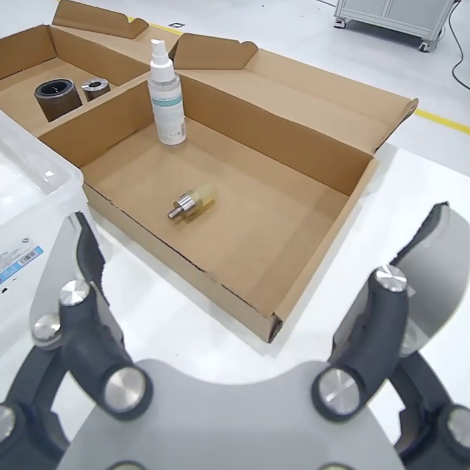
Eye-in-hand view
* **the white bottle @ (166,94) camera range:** 35.1 cm
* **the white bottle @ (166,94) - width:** 3.8 cm
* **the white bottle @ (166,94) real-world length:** 13.6 cm
